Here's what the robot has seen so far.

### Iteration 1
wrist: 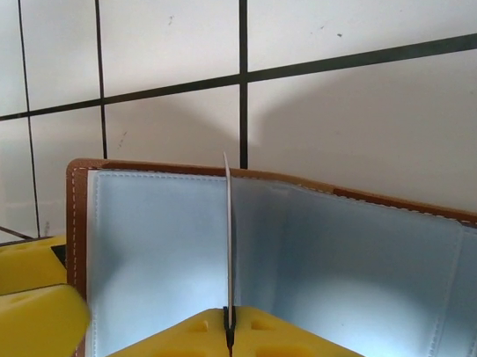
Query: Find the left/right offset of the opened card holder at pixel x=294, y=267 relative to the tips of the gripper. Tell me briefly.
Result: 0.022 m right.

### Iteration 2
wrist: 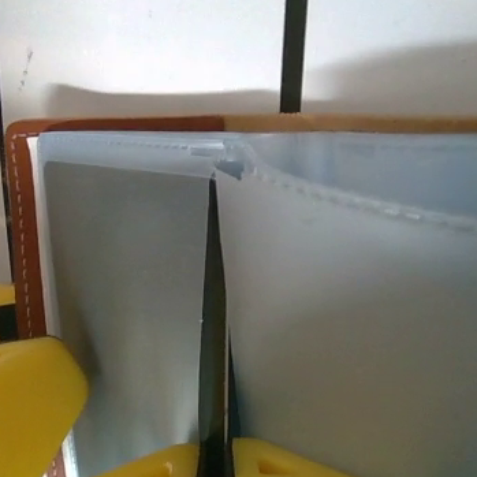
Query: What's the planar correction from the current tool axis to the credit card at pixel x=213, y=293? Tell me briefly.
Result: Go 0.000 m left and 0.030 m up.
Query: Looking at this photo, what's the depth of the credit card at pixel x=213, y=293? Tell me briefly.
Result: Roughly 0.088 m from the viewpoint.

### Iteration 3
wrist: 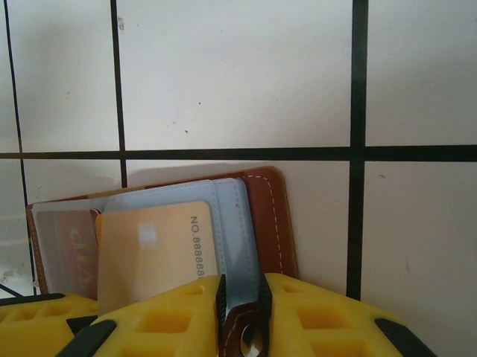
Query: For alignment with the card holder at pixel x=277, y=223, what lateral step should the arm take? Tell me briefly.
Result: Roughly 0.010 m right for the card holder at pixel x=277, y=223.
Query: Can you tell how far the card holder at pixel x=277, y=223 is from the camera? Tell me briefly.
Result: Close to 0.092 m.
